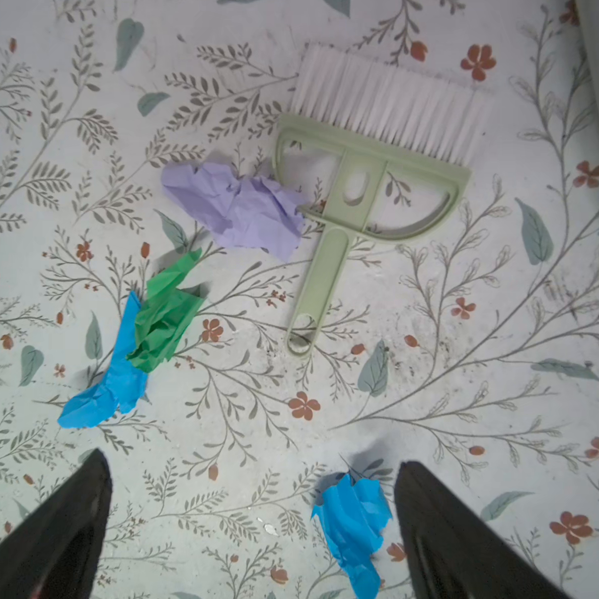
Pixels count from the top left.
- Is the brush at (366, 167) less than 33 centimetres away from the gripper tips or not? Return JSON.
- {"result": true}
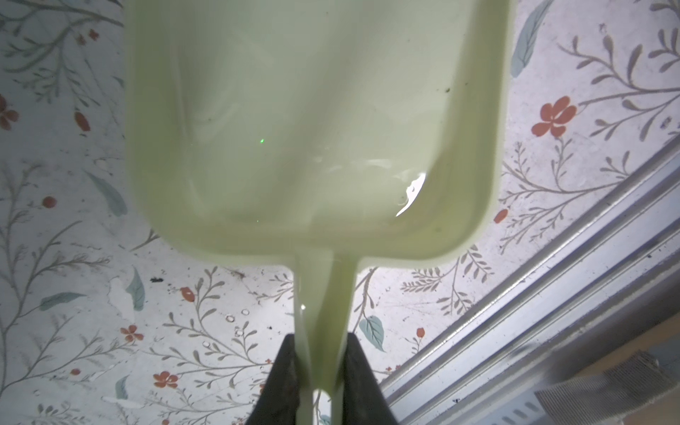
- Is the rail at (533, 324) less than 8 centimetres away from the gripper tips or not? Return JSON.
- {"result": false}
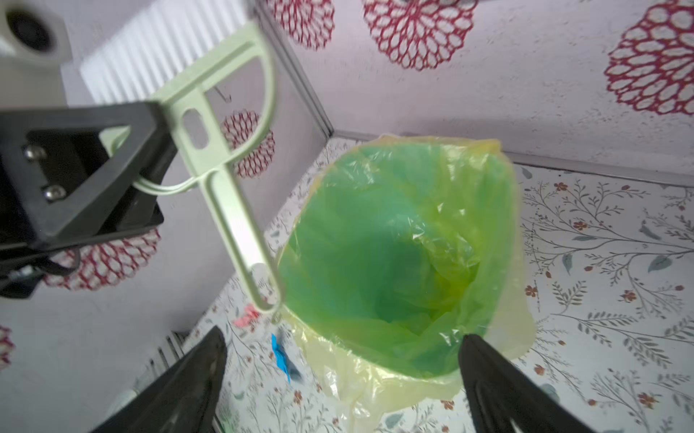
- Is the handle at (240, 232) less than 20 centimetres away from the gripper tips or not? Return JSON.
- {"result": true}
